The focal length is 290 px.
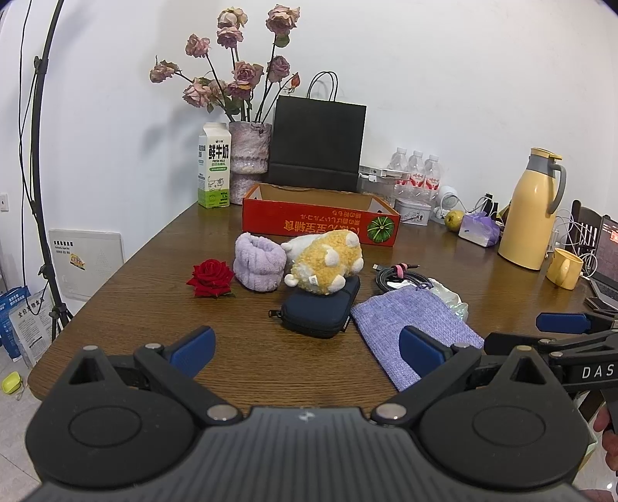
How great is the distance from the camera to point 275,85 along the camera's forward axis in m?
0.776

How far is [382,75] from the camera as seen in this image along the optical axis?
0.779 m

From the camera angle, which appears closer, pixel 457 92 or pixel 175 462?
pixel 175 462

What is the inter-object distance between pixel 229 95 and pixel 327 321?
68.8 centimetres

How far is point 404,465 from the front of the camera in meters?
0.041

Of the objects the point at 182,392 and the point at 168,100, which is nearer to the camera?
the point at 182,392

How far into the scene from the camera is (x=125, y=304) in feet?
0.992

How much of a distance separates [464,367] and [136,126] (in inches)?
41.66

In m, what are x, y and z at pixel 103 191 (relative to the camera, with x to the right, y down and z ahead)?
(-0.751, -0.243, 0.850)

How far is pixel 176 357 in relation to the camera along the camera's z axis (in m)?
0.098

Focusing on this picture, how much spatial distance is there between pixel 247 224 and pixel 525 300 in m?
0.573

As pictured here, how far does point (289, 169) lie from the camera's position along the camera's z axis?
30.74 inches

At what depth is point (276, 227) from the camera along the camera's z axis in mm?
579

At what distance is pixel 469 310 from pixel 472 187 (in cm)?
75.3

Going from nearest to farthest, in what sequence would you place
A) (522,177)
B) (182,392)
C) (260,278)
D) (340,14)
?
(182,392) → (260,278) → (522,177) → (340,14)

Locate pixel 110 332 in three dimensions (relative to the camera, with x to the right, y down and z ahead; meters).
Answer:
(-0.213, 0.081, 0.251)

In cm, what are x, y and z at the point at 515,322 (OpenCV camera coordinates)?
(32.2, 10.1, 35.5)

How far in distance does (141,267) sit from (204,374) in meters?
0.248

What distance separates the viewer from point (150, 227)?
36.26 inches

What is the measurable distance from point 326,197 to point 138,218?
67.2cm

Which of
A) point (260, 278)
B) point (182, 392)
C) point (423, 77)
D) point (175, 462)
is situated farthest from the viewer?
point (423, 77)

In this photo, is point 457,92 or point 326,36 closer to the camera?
point 326,36

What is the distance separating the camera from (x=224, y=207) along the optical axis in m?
0.765
